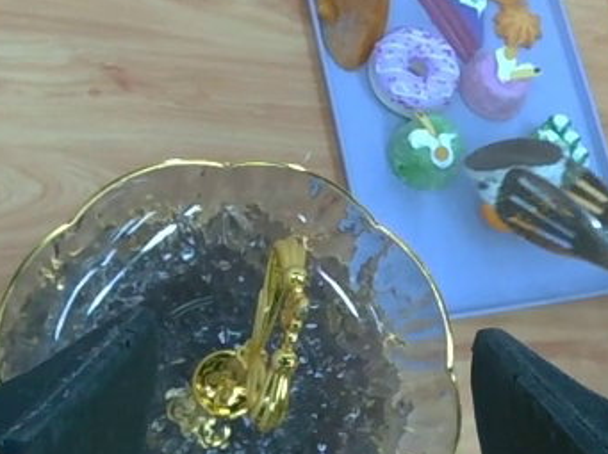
Suppose the arm on whichever side of the frame is closer handles the top plate near [500, 276]. Is that the right-side arm?
yes
If the image is covered over from the bottom upward, is the green cake near [427, 148] hidden before the pink donut near [416, 64]?
yes
Starting at the middle of the photo, does the path to the pink donut near [416, 64] head towards or away from the left border?
away from
Hit the green cake near [427, 148] from its left side, as seen in the image: would it move toward the picture's middle?
no
Suppose the gripper picks items starting from the bottom of the frame and working up. Which of the green cake near [427, 148] or the pink donut near [416, 64] does it pick first?
the green cake
